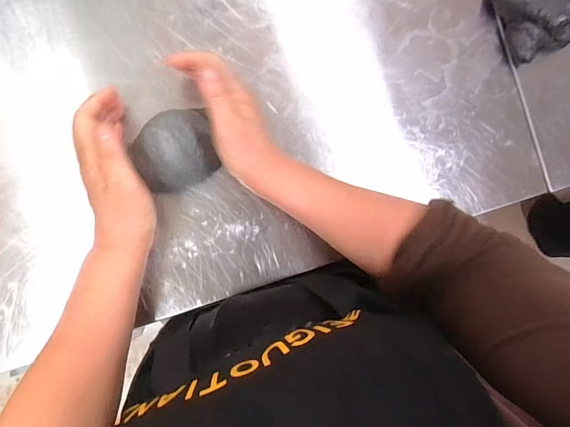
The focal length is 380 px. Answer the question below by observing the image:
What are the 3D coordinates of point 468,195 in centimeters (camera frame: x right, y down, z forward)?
(21.1, -2.1, 43.5)

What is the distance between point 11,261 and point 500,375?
485 mm

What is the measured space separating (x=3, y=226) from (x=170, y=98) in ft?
0.65

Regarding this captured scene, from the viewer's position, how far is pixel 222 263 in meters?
0.39

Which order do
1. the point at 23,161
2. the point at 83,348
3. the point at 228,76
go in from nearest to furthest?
1. the point at 83,348
2. the point at 228,76
3. the point at 23,161

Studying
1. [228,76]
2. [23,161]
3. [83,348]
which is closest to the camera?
[83,348]

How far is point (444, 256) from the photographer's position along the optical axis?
0.944 feet

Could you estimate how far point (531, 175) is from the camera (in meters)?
0.45

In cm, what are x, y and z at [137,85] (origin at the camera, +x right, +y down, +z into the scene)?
(-14.6, -12.8, 38.4)

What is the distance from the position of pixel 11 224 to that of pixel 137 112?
0.16 meters

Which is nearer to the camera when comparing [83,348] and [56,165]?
[83,348]

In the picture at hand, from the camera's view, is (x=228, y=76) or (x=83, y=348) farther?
(x=228, y=76)

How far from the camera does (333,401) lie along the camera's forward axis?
7.34 inches

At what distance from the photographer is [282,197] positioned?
33.3 cm

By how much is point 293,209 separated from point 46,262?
9.60 inches

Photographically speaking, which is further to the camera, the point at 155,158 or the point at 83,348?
the point at 155,158

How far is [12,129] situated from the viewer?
370 mm

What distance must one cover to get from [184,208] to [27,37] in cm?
22.2

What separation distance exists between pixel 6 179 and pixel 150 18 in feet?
0.69

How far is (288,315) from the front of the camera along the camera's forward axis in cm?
32.1

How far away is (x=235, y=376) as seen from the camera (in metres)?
0.22

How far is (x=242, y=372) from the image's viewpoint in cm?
22.1

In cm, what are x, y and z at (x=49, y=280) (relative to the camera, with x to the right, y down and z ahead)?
(-22.5, 6.4, 37.5)
